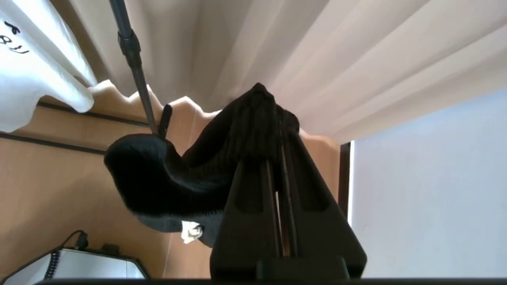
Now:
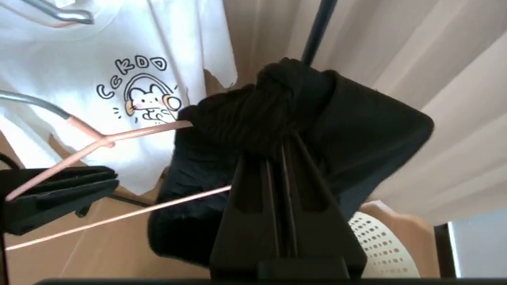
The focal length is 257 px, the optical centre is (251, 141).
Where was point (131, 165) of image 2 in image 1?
out of view
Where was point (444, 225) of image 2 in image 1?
[348, 143]
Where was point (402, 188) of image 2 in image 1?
[310, 111]
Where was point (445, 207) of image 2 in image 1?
[348, 128]
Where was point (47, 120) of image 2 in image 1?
out of view
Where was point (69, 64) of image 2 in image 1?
out of view
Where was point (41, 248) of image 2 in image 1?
out of view
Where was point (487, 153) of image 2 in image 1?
[378, 78]
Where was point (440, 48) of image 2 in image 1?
out of view
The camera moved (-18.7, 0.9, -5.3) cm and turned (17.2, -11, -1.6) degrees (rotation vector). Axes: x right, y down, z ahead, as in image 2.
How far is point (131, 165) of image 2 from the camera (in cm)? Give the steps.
Match in image 1: out of view, so can't triangulate
Estimated depth ≈ 79.2 cm
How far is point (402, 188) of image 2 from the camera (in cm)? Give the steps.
Match in image 1: (310, 111)
Lens distortion: small
With the camera's turn undone = (310, 111) rotated by (-17.2, 11, 1.6) degrees = (366, 192)
Parallax in x = 366 − 402 = -36 px
Pixels from centre = 366 − 251 = 115 px
Depth = (focal length × move right − pixels from centre × move ahead) / parallax = (257 × (-18.7) − 115 × (-5.3)) / (-36) = (-4805.9 − (-609.5)) / (-36) = -4196.4 / (-36) = 116.6 cm
